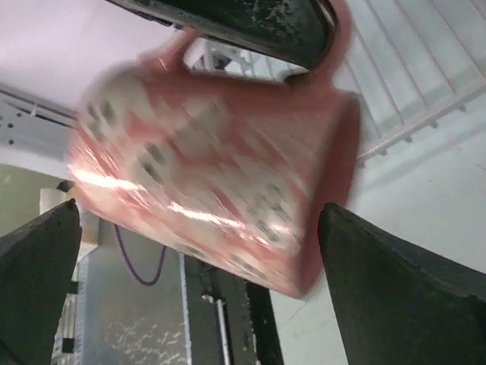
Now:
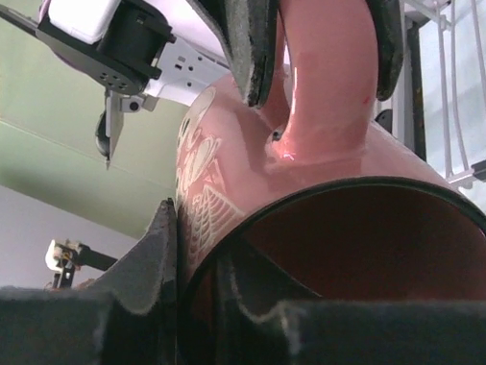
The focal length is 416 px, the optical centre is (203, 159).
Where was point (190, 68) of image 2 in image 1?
[10, 125]
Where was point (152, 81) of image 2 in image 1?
out of view
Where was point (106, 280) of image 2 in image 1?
on the gripper
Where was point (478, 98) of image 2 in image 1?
hidden
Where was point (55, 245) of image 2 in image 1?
out of view
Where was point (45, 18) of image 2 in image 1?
out of view
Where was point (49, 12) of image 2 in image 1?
out of view
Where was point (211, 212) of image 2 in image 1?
moved
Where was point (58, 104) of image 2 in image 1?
out of view
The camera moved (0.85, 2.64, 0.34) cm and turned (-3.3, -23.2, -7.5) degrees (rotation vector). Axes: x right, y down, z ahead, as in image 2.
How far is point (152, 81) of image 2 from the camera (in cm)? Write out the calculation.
Match in image 1: out of view, so can't triangulate
Depth: about 46.7 cm
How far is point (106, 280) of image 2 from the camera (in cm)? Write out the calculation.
Match in image 1: it moves with the camera, so can't triangulate
Depth: about 7.9 cm
